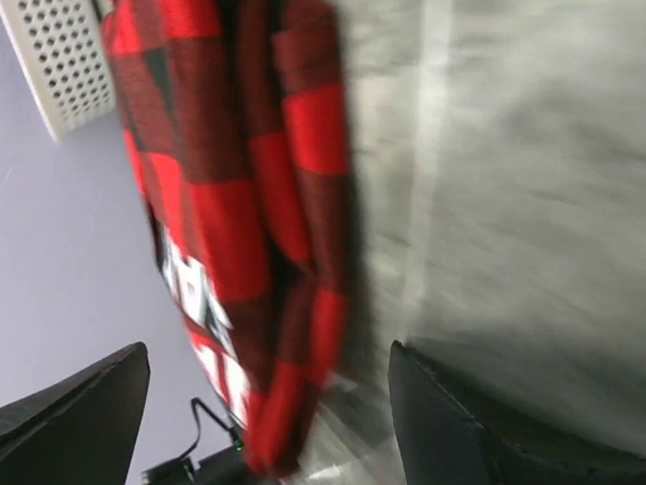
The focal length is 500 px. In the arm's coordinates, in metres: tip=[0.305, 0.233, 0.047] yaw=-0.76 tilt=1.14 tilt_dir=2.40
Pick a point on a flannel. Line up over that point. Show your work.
Flannel: pixel (228, 79)
Where the gripper would land: (338, 328)
Error right in the image ≈ -0.044 m
Error up in the image ≈ 0.063 m
Image right, in the arm's axes = (cos(yaw), sin(yaw)) = (cos(-0.76), sin(-0.76)) = (0.725, -0.689)
Image up, in the arm's axes = (-sin(yaw), cos(yaw)) = (0.689, 0.725)
Move = error right × image right + error up × image up = -0.044 × (0.725, -0.689) + 0.063 × (0.689, 0.725) = (0.012, 0.076) m
New position = tip + move = (0.305, 0.233) + (0.012, 0.076) = (0.317, 0.309) m
Distance to move = √(0.012² + 0.076²) = 0.077 m
Lined up already (within 0.02 m)? 0.077 ≥ 0.02, so no
